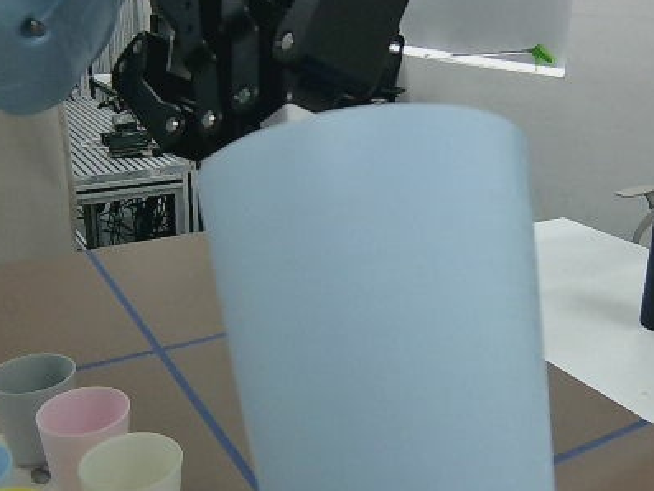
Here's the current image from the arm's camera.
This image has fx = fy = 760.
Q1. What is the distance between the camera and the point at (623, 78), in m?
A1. Around 2.965 metres

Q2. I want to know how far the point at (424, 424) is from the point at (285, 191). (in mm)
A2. Around 55 millimetres

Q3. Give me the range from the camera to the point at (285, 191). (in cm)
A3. Around 16.0 centimetres

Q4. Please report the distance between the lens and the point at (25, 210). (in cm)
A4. Around 174.5 centimetres

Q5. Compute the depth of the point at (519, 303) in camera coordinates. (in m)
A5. Around 0.167 metres

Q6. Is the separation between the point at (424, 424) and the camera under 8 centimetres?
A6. No

